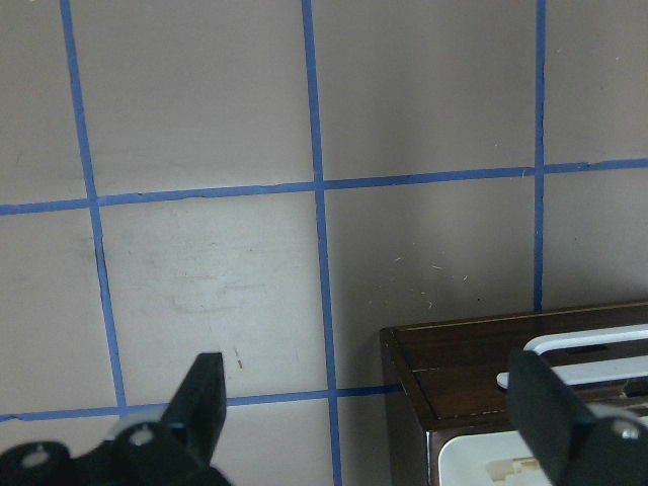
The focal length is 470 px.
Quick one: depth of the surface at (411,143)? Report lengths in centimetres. 50.6
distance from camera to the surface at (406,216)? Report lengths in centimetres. 51.7
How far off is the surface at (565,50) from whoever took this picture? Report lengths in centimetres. 49.6
